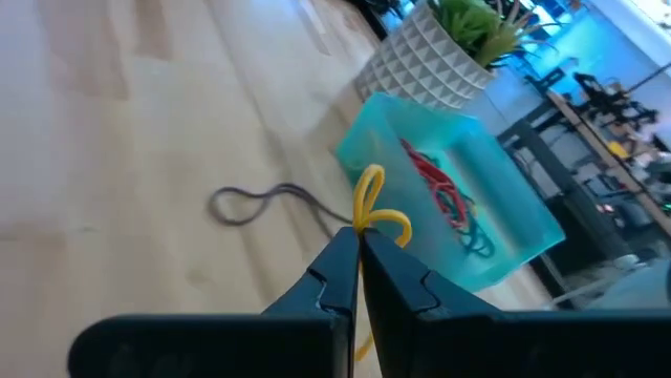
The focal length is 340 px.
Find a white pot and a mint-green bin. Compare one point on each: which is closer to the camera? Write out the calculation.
White pot: at (420, 68), depth ≈ 38.0 cm
Mint-green bin: at (448, 135), depth ≈ 46.2 cm
Depths: 38.0 < 46.2
Answer: white pot
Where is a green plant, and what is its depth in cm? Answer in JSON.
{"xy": [488, 33], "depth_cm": 37.2}
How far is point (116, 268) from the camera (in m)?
0.17
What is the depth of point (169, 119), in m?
0.24
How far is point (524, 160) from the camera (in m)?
3.09
